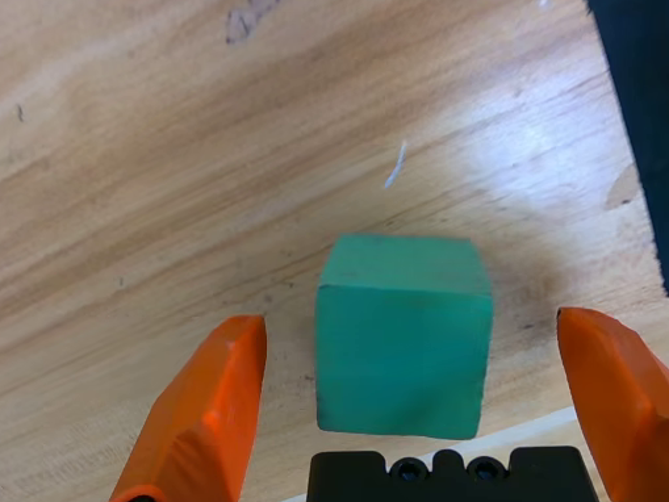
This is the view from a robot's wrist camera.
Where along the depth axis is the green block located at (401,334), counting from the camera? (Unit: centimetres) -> 11.9 centimetres
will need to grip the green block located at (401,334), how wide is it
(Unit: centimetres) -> 4.0 centimetres
